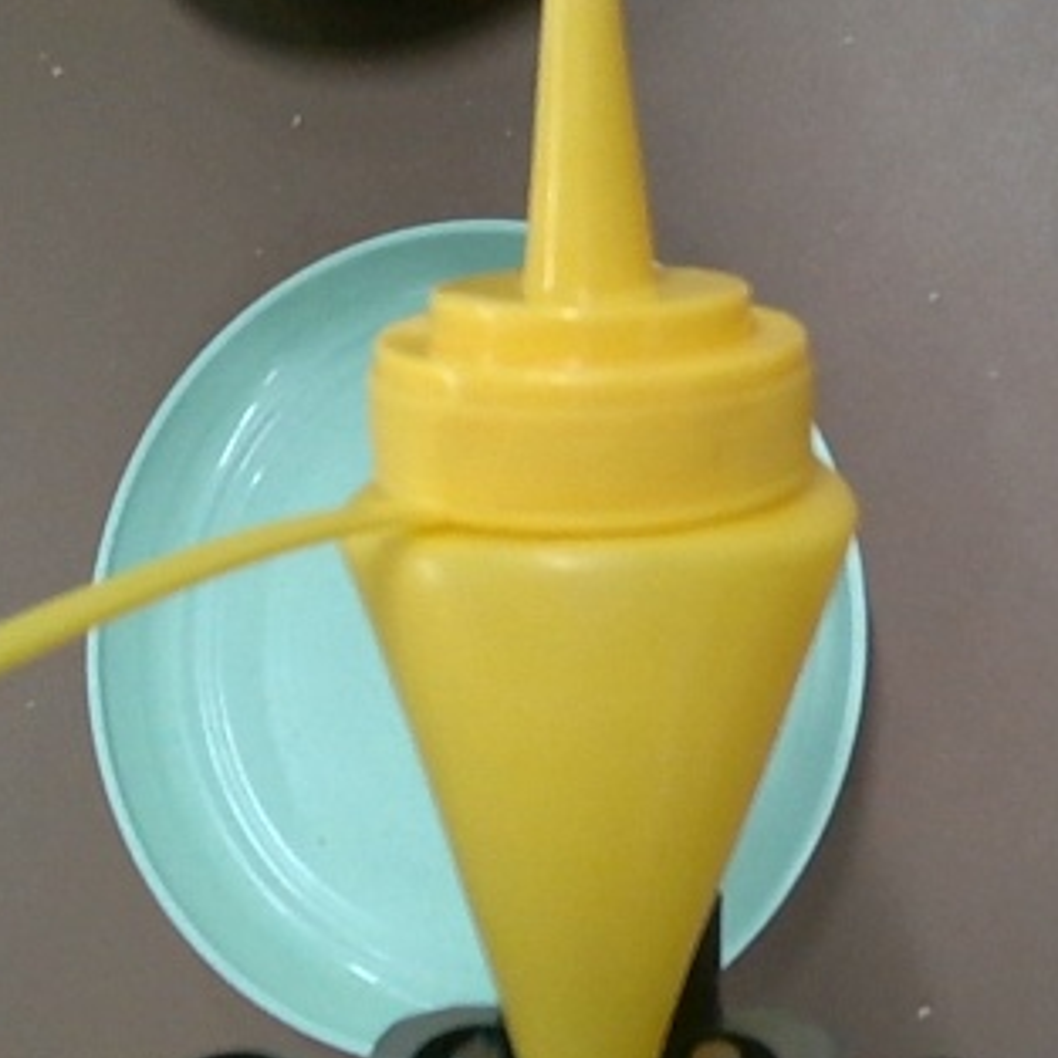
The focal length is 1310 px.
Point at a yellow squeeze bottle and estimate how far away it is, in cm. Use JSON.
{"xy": [596, 603], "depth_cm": 10.4}
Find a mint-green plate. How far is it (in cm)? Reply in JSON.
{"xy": [258, 762], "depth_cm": 33.4}
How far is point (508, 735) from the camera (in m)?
0.107
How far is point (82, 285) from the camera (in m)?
0.376
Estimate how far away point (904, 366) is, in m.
0.316
